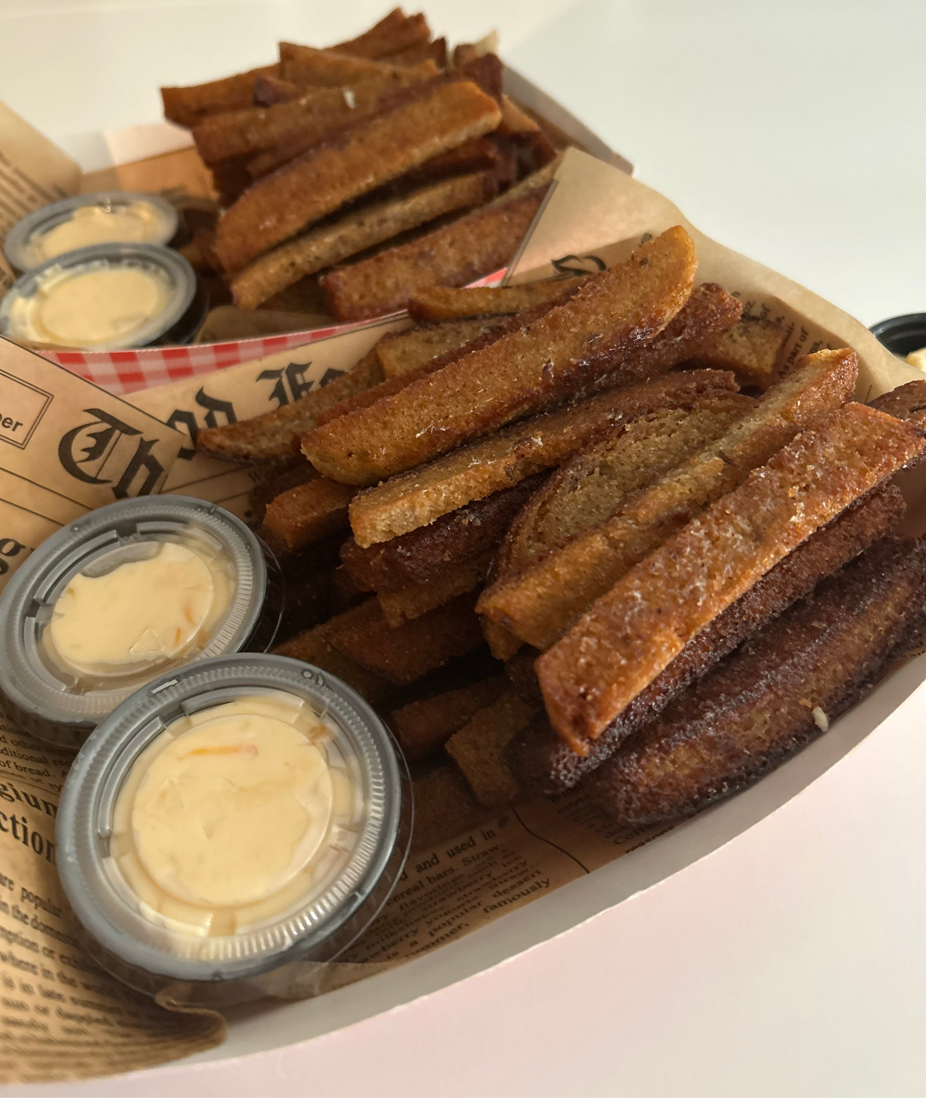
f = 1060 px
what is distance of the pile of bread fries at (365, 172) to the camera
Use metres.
0.299 metres

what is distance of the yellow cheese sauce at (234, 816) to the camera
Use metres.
0.208 metres

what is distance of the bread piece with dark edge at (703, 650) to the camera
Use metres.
0.211 metres

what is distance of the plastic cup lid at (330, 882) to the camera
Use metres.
0.204 metres

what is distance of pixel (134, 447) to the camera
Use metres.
0.276 metres

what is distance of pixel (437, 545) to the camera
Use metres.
0.222 metres

